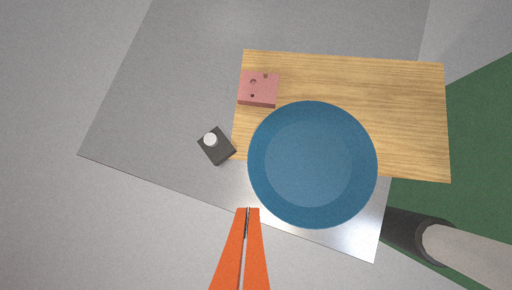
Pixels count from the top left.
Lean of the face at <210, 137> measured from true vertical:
90 deg
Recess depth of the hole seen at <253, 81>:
0.010 meters
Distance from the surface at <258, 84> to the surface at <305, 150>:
0.184 meters
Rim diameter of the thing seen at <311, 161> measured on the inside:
0.260 meters
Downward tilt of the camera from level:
80 deg
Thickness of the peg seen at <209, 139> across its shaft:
0.028 meters
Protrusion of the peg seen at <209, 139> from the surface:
0.016 meters
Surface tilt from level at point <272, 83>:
0 deg
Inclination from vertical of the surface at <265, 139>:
48 deg
